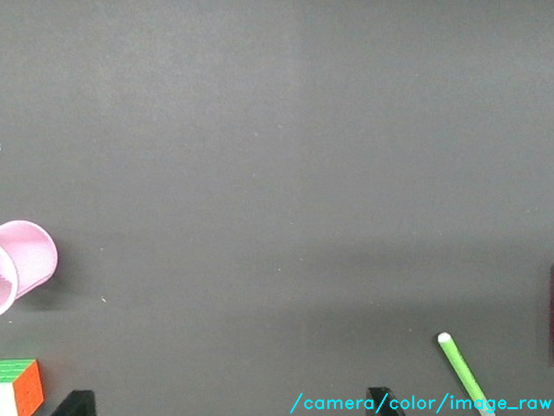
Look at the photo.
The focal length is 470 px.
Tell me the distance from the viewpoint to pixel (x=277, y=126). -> Approximately 51.7 cm.
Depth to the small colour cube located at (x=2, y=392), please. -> Approximately 50.0 cm.
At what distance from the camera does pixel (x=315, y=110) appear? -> Approximately 51.4 cm.
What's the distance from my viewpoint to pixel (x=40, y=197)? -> Approximately 52.8 cm.
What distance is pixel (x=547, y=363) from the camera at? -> Approximately 56.2 cm.
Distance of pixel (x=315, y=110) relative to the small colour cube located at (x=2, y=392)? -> Approximately 47.3 cm.
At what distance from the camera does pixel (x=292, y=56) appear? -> Approximately 50.6 cm.
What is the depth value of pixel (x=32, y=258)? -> Approximately 48.8 cm.
